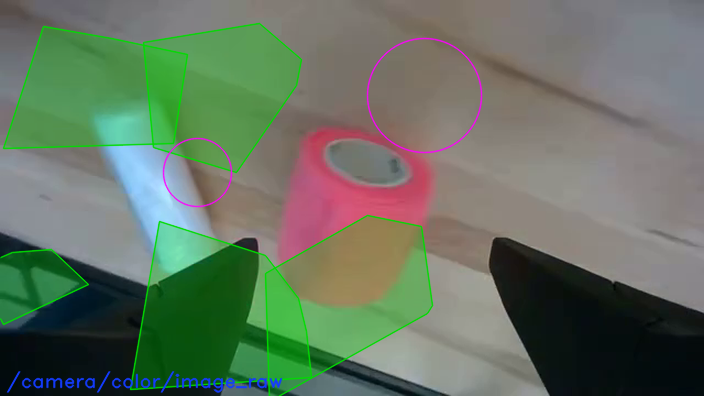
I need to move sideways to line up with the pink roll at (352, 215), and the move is 0.01 metres left.
